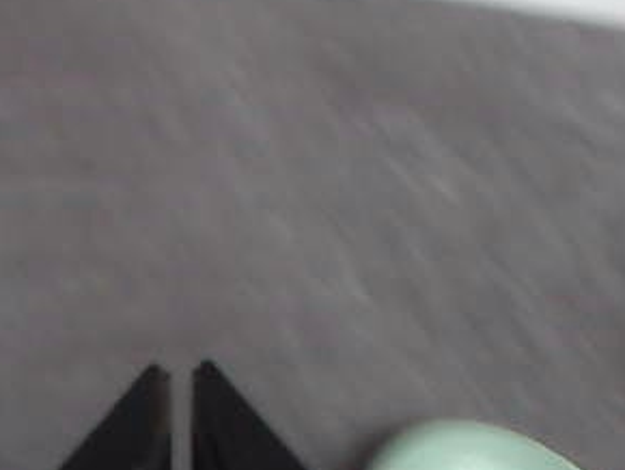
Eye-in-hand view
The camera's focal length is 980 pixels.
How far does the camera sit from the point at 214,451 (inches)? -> 3.9
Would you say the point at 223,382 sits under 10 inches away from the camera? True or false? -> true
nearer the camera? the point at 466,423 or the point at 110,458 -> point at 110,458
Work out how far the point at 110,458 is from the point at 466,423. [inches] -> 19.4
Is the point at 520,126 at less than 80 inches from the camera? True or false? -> true
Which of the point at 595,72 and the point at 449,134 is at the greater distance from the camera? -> point at 595,72
